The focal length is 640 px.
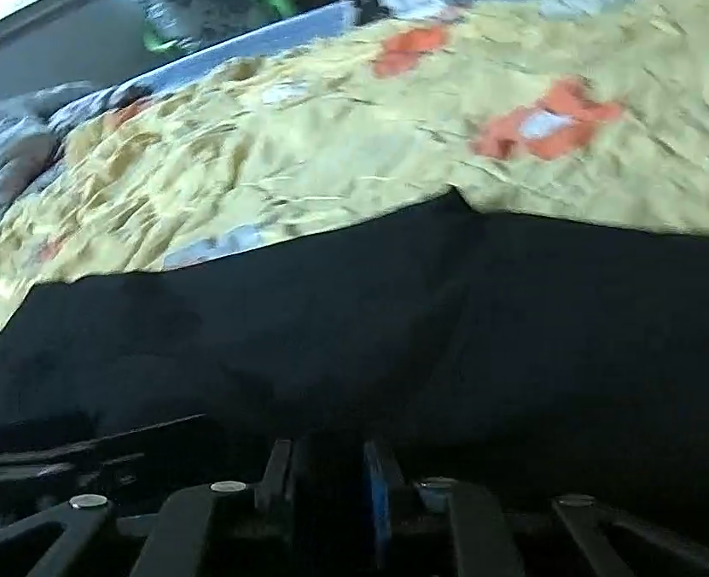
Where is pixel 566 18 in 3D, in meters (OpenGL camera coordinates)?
(0.188, 0.239, -0.508)

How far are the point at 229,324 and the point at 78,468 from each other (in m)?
0.123

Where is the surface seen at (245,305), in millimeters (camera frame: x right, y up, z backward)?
(-44, -7, -254)

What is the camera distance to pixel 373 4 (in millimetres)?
930

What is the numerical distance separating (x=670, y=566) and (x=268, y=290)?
0.668 ft

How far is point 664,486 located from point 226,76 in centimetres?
79.4

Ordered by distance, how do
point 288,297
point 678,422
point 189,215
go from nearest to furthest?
point 678,422 → point 288,297 → point 189,215

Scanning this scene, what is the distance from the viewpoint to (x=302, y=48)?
0.837 metres

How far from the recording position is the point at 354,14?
936 mm

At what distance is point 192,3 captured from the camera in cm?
207.9

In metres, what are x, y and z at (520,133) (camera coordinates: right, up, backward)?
(0.091, 0.085, -0.336)

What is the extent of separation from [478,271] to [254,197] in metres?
0.239

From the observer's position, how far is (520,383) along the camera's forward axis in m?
0.154

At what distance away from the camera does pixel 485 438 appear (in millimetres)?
149

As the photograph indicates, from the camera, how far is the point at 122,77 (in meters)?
2.115

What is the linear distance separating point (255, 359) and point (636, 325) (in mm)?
128

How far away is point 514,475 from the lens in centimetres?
14.2

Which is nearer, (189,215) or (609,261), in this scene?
(609,261)

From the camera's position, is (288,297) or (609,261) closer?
(609,261)

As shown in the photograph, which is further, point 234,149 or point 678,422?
point 234,149

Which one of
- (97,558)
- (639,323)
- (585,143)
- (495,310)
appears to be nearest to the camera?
(97,558)

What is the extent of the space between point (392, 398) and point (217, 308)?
122mm

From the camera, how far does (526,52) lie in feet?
1.500
